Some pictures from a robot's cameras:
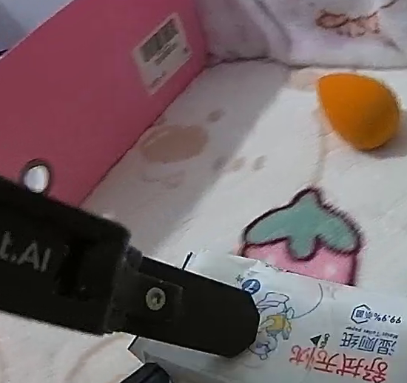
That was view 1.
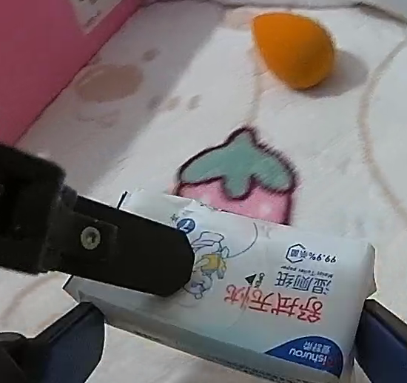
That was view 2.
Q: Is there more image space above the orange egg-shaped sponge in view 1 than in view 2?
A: Yes.
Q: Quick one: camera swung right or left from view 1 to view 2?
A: Right.
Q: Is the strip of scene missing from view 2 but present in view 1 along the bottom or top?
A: Top.
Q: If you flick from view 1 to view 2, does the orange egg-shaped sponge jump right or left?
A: Left.
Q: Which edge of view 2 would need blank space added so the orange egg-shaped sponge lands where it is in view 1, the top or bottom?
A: Top.
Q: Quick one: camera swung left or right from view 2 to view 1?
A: Left.
